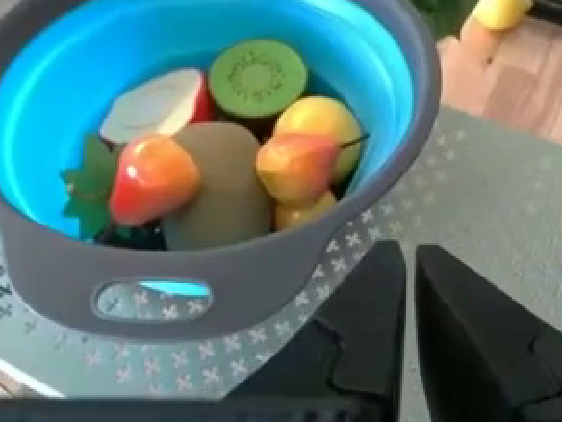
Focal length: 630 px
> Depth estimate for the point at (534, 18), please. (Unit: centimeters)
63 centimeters, roughly.
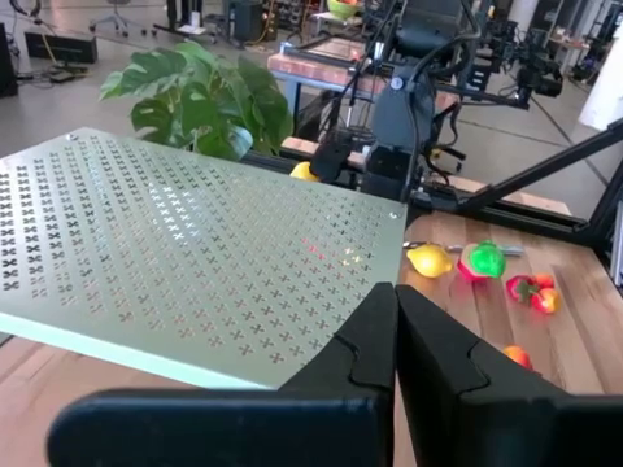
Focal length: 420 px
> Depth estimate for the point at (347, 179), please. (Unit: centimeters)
54 centimeters, roughly.
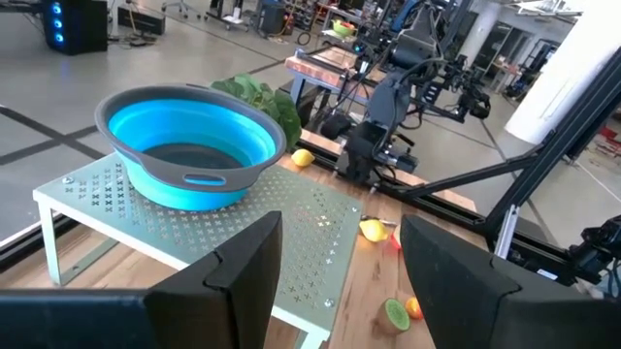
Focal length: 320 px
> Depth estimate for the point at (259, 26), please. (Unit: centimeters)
493 centimeters, roughly.
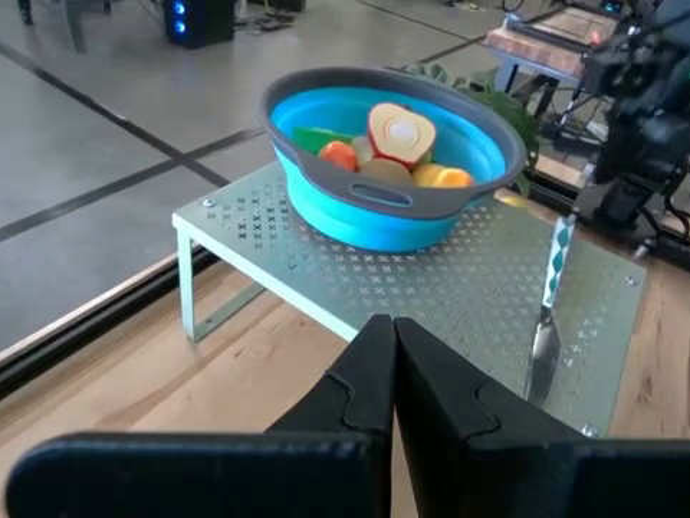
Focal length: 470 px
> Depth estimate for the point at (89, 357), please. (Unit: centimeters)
41 centimeters, roughly.
